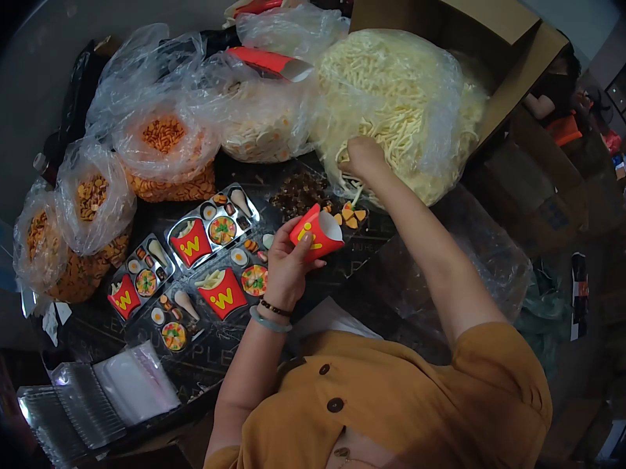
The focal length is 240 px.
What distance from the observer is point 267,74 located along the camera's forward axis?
0.469 m

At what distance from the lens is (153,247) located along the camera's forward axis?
1.410 feet

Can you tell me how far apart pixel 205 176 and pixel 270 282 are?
0.290 meters

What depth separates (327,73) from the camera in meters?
0.439

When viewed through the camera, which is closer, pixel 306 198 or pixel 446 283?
pixel 446 283

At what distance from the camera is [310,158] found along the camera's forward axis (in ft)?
1.923

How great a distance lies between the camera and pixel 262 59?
1.334 feet

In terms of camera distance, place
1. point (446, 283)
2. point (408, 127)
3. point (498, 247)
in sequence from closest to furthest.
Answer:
point (446, 283), point (408, 127), point (498, 247)

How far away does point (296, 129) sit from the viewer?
43.6 cm

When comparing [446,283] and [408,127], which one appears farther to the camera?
[408,127]

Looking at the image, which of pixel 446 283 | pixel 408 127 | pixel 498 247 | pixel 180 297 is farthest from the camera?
pixel 498 247

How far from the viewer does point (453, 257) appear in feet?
0.977

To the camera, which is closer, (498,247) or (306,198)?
(306,198)

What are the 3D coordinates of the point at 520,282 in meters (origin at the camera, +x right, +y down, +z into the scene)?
(0.795, 0.187, 0.657)

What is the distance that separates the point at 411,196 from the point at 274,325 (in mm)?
293

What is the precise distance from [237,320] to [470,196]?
88.1 centimetres

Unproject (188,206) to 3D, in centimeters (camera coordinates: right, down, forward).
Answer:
(-27.8, -6.2, 48.3)

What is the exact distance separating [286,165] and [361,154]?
179 mm

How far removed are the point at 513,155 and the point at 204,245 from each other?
3.512 ft

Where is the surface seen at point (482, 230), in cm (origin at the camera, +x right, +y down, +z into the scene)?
(67.3, -1.4, 78.3)

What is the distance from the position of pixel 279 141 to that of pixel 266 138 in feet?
0.135

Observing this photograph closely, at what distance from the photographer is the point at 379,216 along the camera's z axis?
492mm

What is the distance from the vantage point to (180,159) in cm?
37.9
